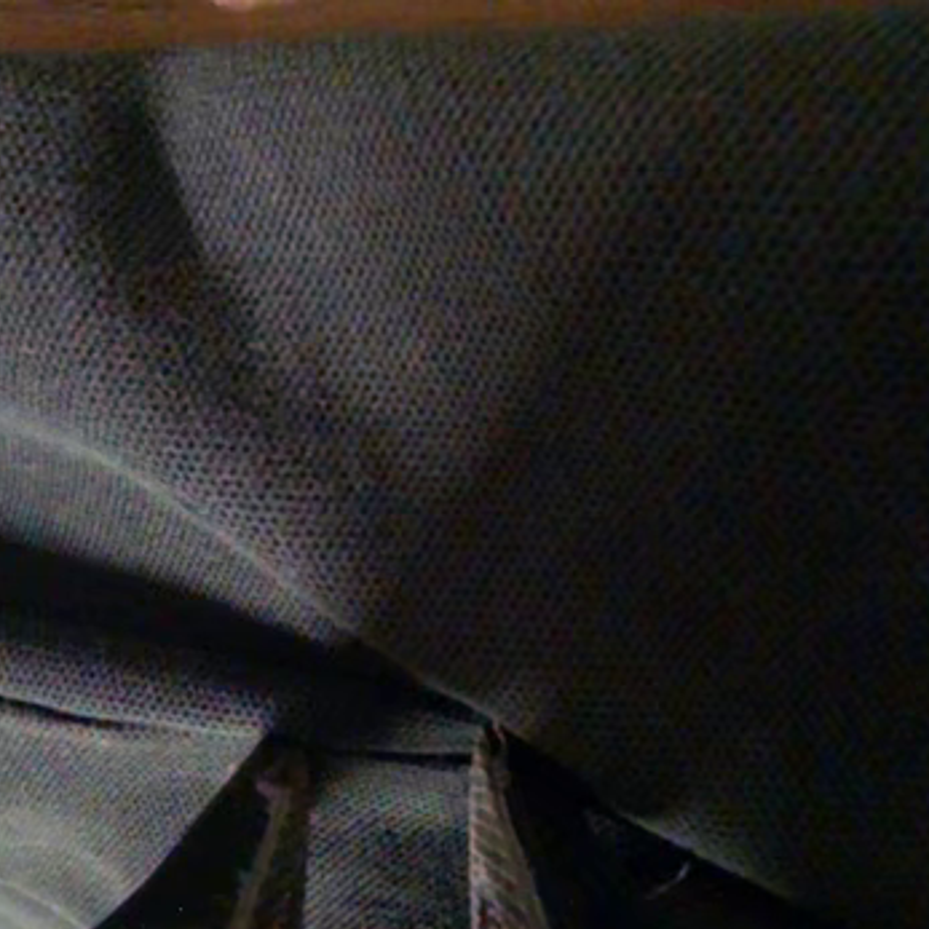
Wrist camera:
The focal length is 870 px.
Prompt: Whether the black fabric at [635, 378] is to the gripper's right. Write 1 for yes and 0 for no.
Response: 1

